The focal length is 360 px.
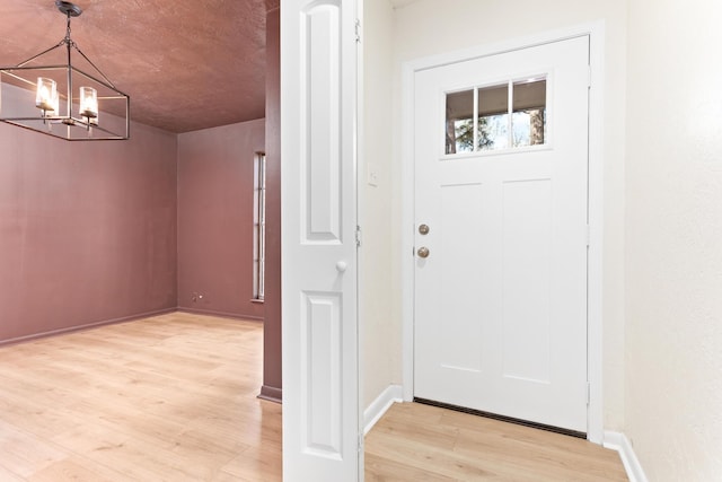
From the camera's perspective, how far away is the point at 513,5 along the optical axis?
1924 millimetres

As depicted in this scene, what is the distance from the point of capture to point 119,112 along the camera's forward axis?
4.25 m

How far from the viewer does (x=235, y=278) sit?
4.74 m

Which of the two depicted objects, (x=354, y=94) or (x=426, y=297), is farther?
(x=426, y=297)

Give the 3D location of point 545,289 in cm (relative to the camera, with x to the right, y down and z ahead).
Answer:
(96, 25, 187)

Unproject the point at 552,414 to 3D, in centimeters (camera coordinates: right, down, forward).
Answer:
(99, 90, 184)

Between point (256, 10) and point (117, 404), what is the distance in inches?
104

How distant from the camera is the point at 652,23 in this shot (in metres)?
1.38

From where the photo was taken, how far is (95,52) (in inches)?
113

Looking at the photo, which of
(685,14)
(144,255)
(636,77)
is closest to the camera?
(685,14)

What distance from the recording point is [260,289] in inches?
185

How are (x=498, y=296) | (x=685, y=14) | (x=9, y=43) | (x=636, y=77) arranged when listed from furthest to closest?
1. (x=9, y=43)
2. (x=498, y=296)
3. (x=636, y=77)
4. (x=685, y=14)

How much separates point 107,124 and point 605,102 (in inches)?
193

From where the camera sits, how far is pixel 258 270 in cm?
471

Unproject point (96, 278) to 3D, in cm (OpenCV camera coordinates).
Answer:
(-313, 44, 423)

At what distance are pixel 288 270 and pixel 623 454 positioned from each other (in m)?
1.73

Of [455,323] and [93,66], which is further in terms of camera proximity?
[93,66]

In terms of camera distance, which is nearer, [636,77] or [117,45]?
[636,77]

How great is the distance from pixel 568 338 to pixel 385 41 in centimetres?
192

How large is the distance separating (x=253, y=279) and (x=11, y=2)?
3207 millimetres

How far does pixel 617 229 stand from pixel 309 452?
1.70 m

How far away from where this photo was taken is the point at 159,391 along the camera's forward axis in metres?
2.40

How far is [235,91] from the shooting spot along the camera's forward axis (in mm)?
3709
